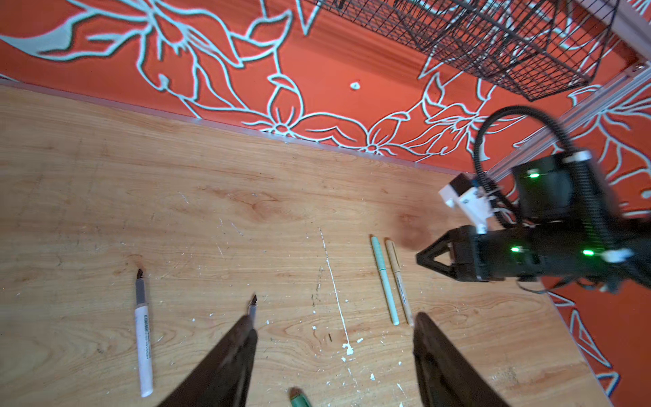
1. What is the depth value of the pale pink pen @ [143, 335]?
roughly 24.3 cm
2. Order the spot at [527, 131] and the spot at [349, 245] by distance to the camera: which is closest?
the spot at [349, 245]
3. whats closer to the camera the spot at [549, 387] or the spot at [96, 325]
the spot at [96, 325]
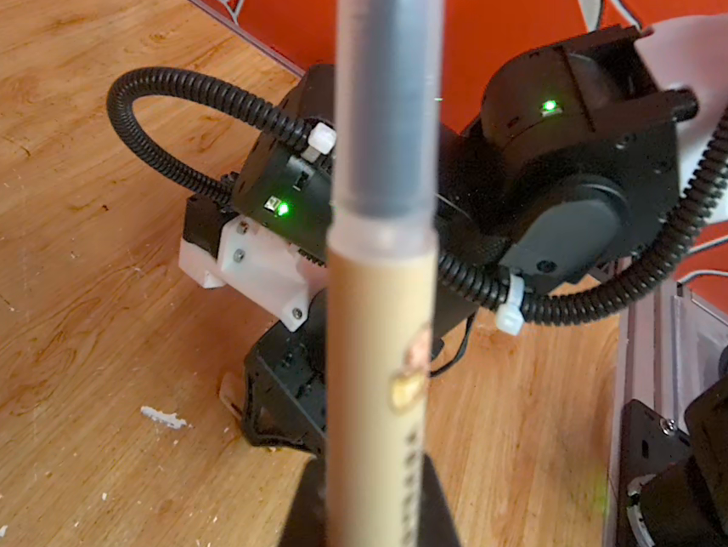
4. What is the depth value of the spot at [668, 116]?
roughly 18.3 cm
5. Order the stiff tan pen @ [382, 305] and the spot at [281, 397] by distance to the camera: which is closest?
the stiff tan pen @ [382, 305]
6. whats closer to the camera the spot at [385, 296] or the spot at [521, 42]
the spot at [385, 296]
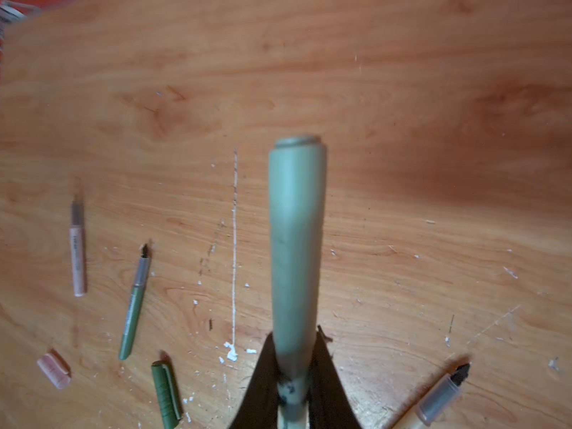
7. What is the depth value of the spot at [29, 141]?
roughly 39.7 cm
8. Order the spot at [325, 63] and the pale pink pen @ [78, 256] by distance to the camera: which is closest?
the spot at [325, 63]
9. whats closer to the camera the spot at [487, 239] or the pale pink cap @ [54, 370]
the spot at [487, 239]
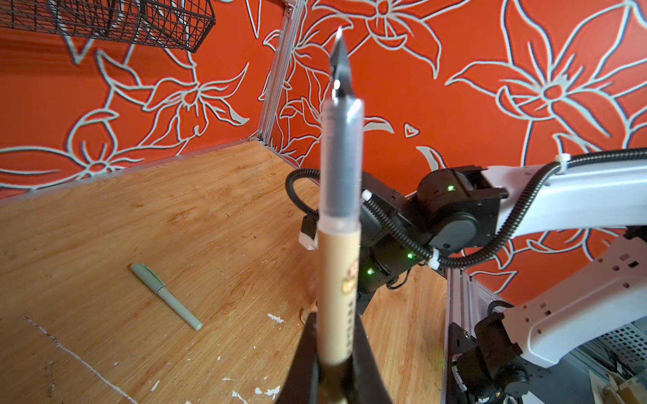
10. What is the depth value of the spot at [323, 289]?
roughly 6.4 cm
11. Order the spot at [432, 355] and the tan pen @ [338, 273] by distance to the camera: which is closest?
the tan pen @ [338, 273]
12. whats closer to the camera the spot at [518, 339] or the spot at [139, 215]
the spot at [518, 339]
